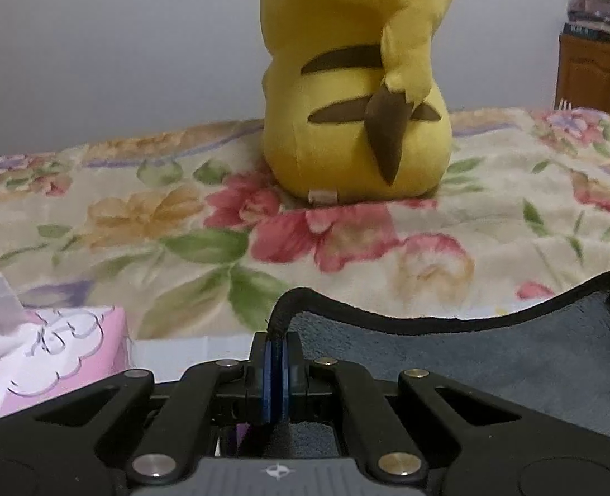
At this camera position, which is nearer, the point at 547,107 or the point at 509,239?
the point at 509,239

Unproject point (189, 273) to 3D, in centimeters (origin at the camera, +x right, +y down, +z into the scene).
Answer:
(-10.2, 2.2, 35.8)

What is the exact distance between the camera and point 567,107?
1469mm

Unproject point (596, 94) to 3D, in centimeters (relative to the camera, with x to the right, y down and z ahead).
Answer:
(118.3, -60.6, 128.1)

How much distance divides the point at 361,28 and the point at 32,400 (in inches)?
16.72

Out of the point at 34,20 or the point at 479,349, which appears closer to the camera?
the point at 479,349

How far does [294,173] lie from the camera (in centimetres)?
45.7

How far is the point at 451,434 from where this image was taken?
0.222 feet

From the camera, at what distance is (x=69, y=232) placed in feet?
1.38

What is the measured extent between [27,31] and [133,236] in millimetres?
1252

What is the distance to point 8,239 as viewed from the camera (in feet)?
1.27

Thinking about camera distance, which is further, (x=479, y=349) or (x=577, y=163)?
(x=577, y=163)

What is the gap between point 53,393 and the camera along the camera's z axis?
139 mm

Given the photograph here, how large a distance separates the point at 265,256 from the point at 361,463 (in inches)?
12.71

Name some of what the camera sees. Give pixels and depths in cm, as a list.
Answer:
- dark grey towel [500,363]: 22.0 cm
- yellow Pikachu plush [360,55]: 40.5 cm
- floral bedspread [192,223]: 44.0 cm
- pink tissue pack [53,352]: 15.9 cm

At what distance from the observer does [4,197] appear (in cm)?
46.3

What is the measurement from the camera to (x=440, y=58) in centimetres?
141.3

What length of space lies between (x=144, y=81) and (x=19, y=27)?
53.6 cm
